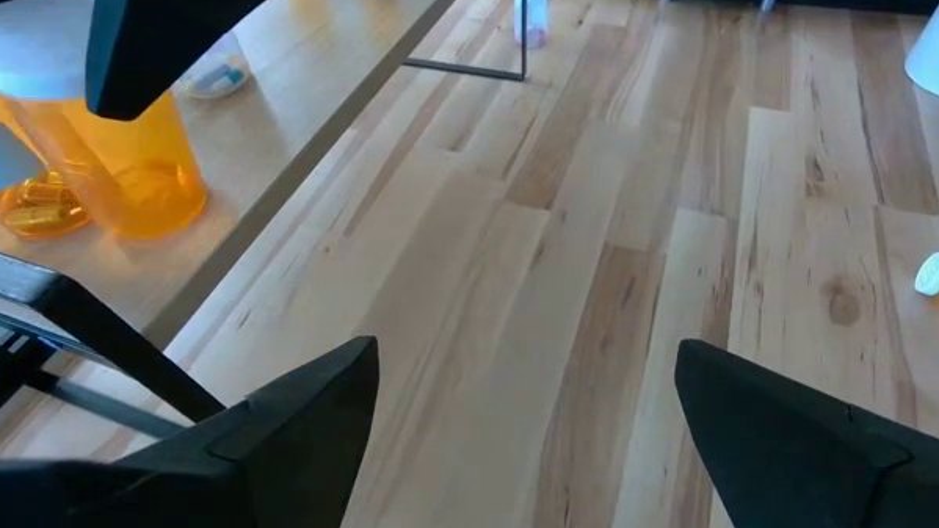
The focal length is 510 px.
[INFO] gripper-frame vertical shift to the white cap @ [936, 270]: Down: 1.9 in.
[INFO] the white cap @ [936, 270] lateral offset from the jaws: Right: 10.4 in.
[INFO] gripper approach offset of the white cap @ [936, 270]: 7.8 in.
